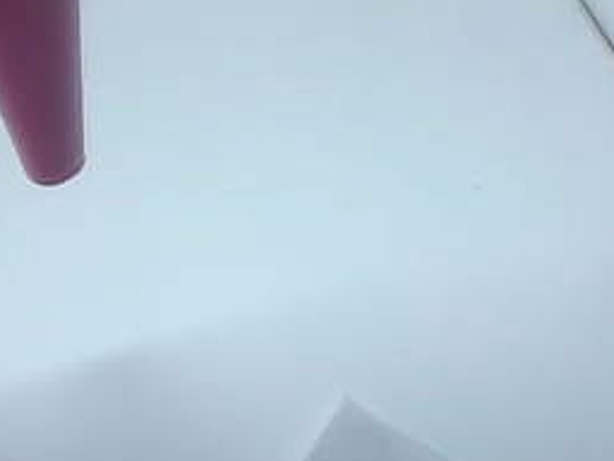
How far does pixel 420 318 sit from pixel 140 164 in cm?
8.4

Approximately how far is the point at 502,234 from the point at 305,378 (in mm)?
64

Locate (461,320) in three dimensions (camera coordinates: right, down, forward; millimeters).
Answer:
(37, 22, 262)

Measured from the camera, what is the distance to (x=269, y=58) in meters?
0.308

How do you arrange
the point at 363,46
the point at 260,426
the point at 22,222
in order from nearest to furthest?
the point at 260,426 < the point at 22,222 < the point at 363,46

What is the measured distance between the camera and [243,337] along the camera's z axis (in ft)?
0.843

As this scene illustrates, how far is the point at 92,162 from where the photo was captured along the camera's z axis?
0.286 metres

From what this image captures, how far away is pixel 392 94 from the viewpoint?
0.992 feet

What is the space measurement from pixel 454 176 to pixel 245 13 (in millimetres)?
80

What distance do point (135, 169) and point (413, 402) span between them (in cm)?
9.6

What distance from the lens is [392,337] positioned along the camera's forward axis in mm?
258

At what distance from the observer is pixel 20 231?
0.893 ft

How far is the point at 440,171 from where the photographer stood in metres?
0.287

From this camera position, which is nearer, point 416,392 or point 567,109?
point 416,392

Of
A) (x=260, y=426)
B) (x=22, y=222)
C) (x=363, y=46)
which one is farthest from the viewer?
(x=363, y=46)

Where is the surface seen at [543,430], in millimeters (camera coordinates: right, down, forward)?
(53, 45, 246)

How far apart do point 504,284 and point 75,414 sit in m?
0.107

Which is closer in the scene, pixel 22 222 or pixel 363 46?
pixel 22 222

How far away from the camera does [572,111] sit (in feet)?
0.986

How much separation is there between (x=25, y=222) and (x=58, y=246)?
12 mm

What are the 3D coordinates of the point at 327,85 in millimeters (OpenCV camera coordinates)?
(5, -40, 303)

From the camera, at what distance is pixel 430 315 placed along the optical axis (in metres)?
0.262
